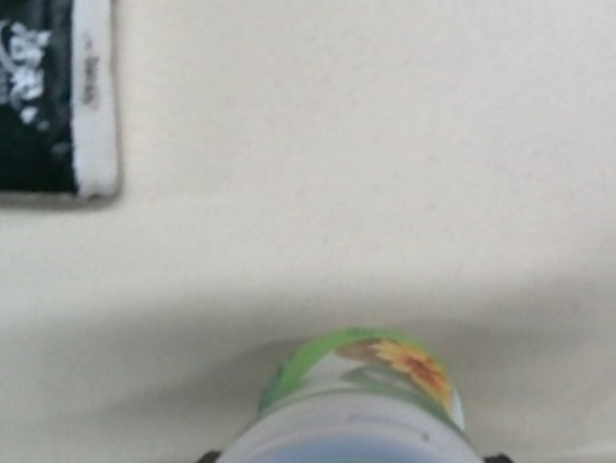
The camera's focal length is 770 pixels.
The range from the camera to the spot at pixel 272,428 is 4.9 in.
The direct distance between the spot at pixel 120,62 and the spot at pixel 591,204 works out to 5.0 in.
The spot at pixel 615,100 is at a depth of 7.4 in.
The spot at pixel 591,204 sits 7.5 in from the camera.
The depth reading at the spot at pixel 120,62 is 8.1 in.
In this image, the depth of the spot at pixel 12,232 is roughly 8.4 in.
